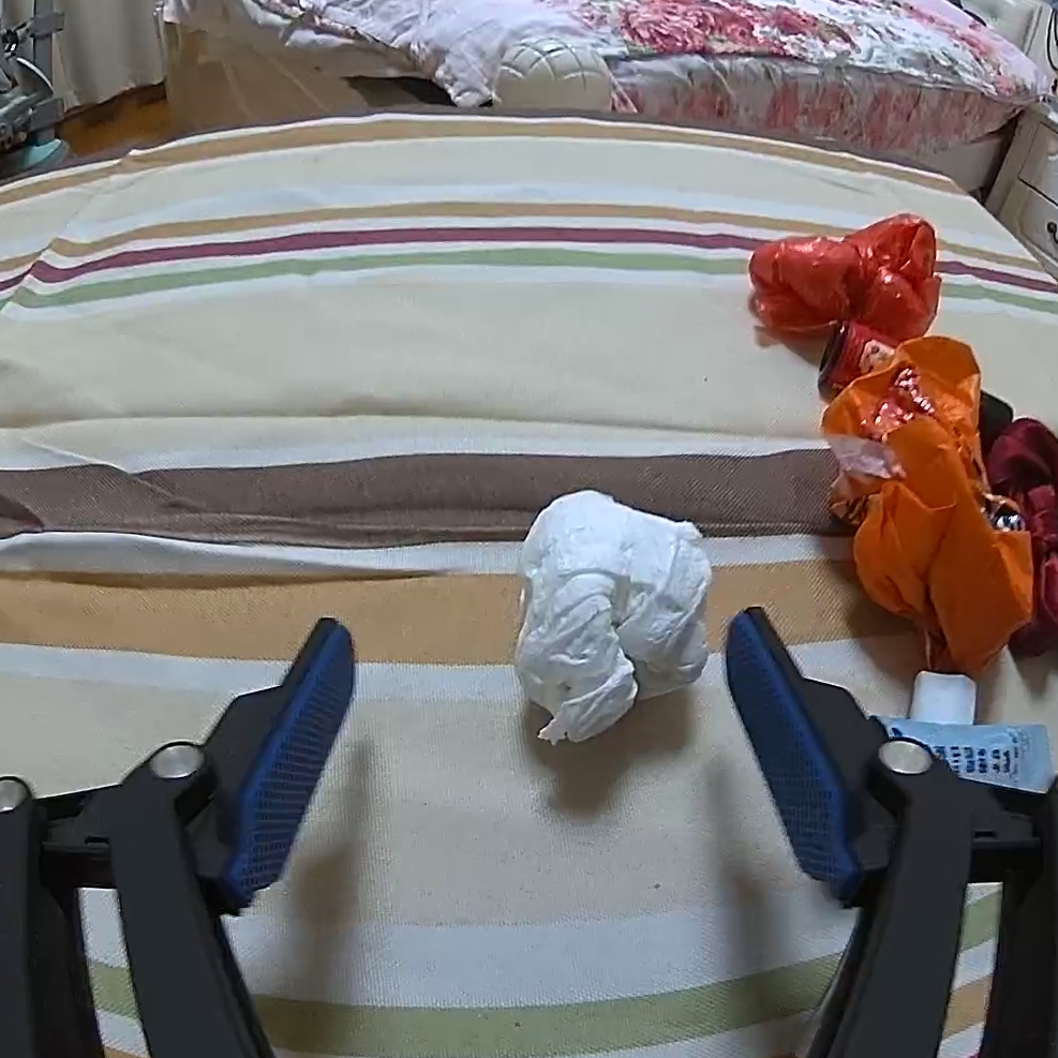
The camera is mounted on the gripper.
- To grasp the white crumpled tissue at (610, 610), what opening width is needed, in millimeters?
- Approximately 35 mm.
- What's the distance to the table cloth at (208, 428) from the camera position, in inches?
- Approximately 7.0 in.
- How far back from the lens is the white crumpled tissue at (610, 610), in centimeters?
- Approximately 11.6 cm.
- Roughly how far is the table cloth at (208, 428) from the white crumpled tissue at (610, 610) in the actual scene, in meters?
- Approximately 0.132 m.
